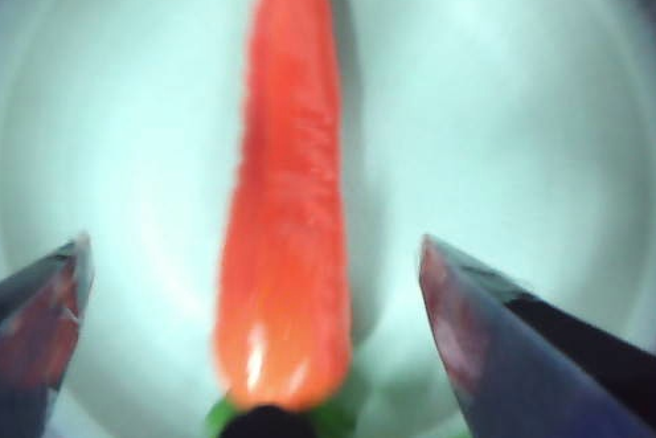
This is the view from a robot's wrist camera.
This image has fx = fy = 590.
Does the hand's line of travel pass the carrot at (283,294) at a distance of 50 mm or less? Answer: Yes
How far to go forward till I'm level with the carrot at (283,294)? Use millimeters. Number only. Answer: 18
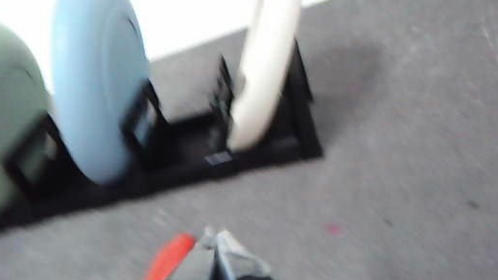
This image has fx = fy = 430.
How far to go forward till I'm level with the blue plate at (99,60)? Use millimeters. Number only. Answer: 230
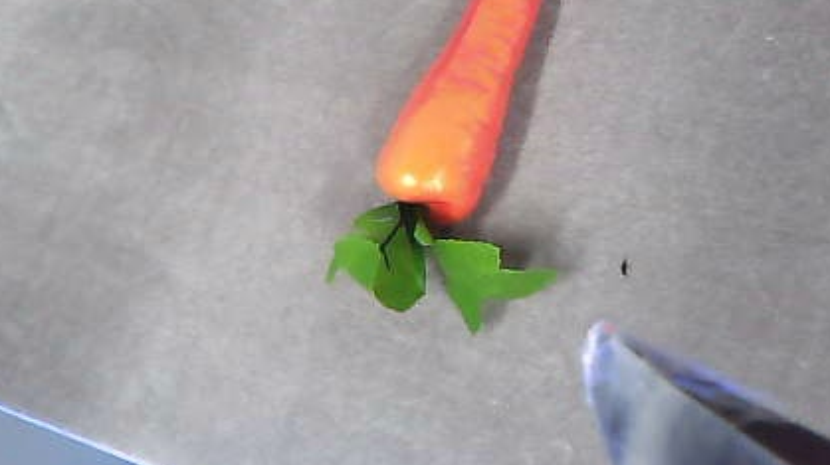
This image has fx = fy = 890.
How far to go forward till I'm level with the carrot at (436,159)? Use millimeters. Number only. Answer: 191
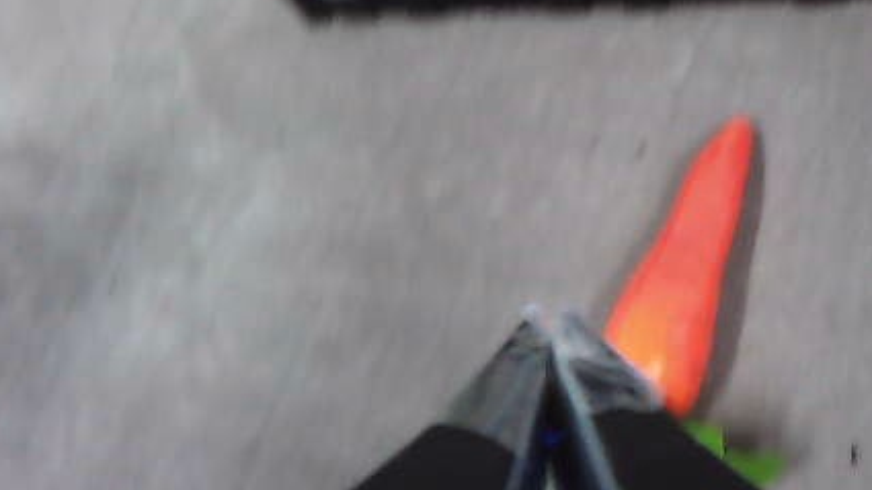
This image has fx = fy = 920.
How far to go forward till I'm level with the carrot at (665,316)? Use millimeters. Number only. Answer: 181
